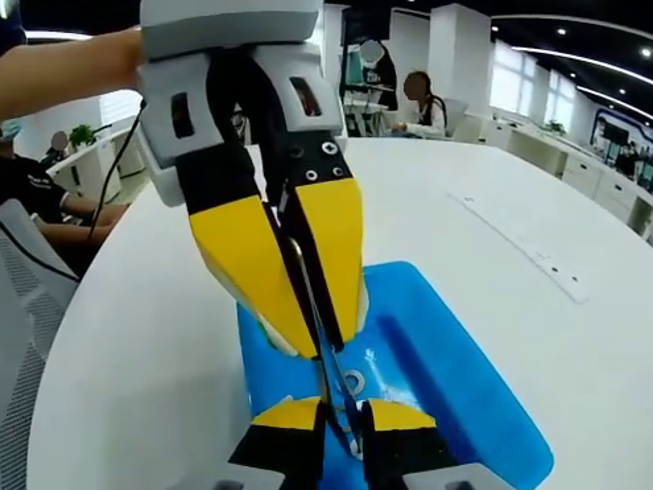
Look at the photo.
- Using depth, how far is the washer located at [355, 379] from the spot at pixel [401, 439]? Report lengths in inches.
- 4.0 in
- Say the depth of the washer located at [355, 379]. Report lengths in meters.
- 0.167 m
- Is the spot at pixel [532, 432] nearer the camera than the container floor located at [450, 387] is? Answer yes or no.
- yes
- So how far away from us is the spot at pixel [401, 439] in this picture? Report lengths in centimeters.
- 6.9 cm
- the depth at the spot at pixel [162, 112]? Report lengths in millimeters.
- 78 mm
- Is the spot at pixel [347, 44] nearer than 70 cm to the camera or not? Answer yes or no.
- no
